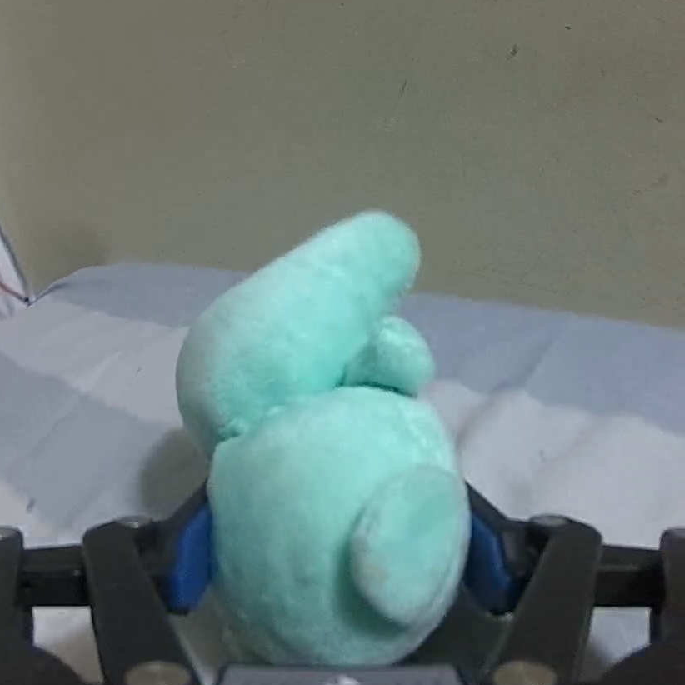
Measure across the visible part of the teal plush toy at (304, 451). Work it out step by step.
Real span ≈ 4.5 cm
Edges: (210, 470), (442, 425)
Span in pixels = √((442 - 210)² + (470 - 425)²) = 236 px
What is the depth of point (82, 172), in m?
0.387
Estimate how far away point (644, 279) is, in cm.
21.3
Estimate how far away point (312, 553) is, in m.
0.096
